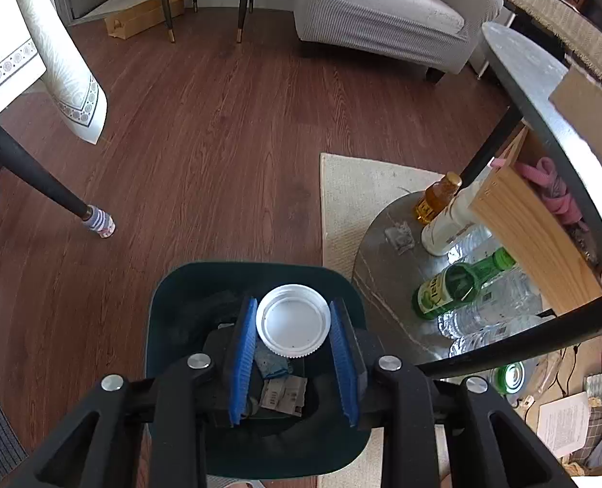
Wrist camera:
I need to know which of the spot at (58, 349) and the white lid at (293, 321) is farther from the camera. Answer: spot at (58, 349)
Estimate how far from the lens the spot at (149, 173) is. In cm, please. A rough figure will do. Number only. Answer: 66
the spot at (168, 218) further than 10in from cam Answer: yes
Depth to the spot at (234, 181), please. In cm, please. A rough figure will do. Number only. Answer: 68
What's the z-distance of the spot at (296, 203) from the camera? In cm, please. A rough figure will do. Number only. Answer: 68
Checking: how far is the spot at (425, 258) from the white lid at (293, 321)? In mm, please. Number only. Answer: 456
